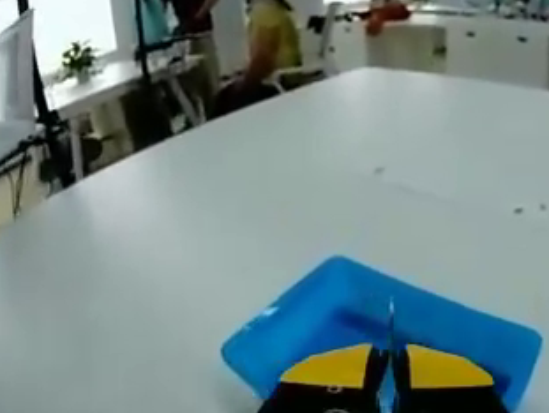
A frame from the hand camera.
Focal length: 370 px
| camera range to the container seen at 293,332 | 0.27 m |
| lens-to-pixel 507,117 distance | 0.58 m |
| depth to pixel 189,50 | 2.29 m |
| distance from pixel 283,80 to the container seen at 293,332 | 1.84 m |
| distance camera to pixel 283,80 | 1.94 m |
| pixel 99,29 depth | 3.88 m |
